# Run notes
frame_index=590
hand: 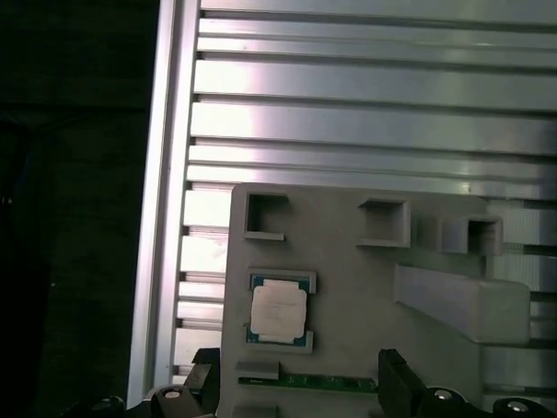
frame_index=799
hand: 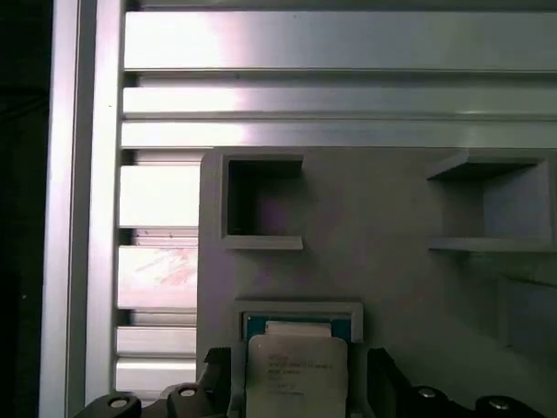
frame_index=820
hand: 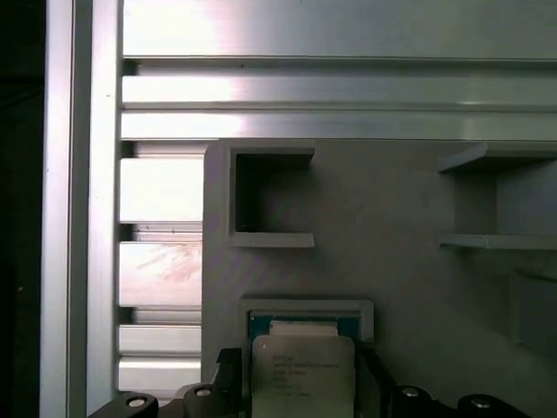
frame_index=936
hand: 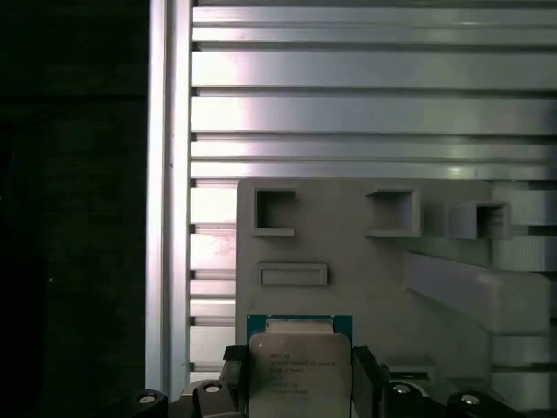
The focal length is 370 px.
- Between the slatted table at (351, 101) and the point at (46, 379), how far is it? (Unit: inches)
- About 50.8 inches, straight-line.
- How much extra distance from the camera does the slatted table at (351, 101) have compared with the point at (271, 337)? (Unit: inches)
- Roughly 6.7 inches farther from the camera.
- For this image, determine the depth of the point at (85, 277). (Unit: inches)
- It's about 44.7 inches away.
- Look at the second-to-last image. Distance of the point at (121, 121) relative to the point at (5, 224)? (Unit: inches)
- 42.2 inches or so.
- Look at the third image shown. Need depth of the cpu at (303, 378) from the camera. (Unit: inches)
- It's roughly 5.8 inches from the lens.
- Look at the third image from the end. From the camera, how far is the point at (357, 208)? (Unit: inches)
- Around 6.8 inches.
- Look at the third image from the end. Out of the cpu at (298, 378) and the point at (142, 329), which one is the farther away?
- That would be the point at (142, 329).
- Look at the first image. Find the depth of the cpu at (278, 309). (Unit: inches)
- Roughly 11.4 inches.
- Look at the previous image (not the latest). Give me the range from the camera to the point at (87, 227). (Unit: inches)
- About 6.9 inches.
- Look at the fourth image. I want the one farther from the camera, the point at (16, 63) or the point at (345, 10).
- I'd go with the point at (16, 63).
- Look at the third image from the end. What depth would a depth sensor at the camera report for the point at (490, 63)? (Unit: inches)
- 7.2 inches or so.
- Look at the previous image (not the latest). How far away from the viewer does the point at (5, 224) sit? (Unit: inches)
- Roughly 39.4 inches.
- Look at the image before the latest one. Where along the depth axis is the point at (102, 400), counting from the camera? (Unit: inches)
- Approximately 6.7 inches.
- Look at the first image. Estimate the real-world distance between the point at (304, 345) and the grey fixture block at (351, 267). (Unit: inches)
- roughly 2.9 inches
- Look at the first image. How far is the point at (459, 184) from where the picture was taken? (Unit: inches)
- The point at (459, 184) sits about 12.5 inches away.
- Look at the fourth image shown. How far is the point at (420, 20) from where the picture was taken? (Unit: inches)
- It's about 12.7 inches away.
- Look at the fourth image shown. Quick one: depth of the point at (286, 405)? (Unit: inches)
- Approximately 5.8 inches.
